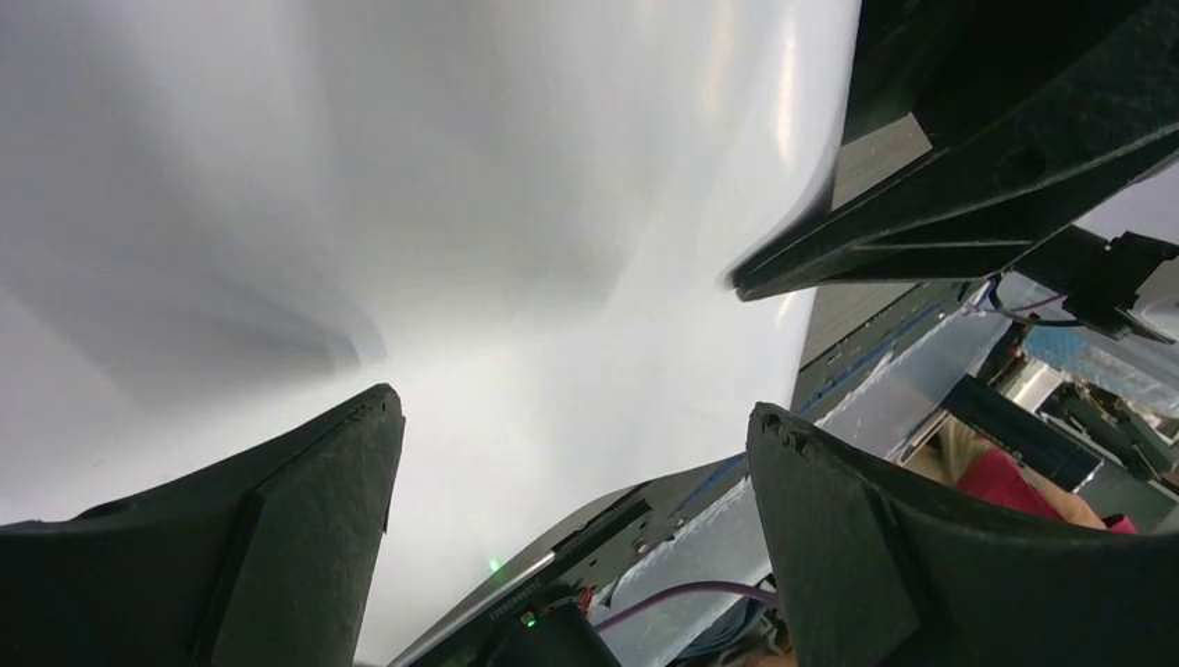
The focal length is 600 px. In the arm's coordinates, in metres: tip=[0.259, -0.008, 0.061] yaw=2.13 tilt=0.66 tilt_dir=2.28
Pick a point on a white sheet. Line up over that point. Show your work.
White sheet: at (431, 198)
Going straight down, the gripper lands at: (470, 299)
Error right in the picture ≈ -0.005 m
Error up in the picture ≈ 0.036 m
Picture right, in the arm's axes = (cos(yaw), sin(yaw)) = (cos(2.13), sin(2.13)) = (-0.531, 0.848)
Picture up, in the arm's axes = (-sin(yaw), cos(yaw)) = (-0.848, -0.531)
Move = error right * picture right + error up * picture up = -0.005 * (-0.531, 0.848) + 0.036 * (-0.848, -0.531) = (-0.028, -0.023) m
New position = tip + move = (0.259, -0.008) + (-0.028, -0.023) = (0.231, -0.031) m
Distance to move = sqrt((-0.028)^2 + (-0.023)^2) = 0.036 m
Already lined up (within 0.02 m)? 0.036 >= 0.02, so no
